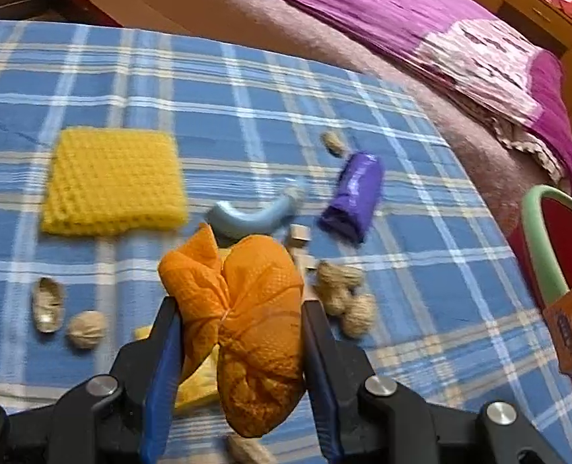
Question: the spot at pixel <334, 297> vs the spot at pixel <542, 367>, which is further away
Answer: the spot at pixel <542, 367>

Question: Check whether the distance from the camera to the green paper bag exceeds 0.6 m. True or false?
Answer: can't see any green paper bag

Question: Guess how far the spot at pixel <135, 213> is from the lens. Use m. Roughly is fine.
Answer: 0.21 m

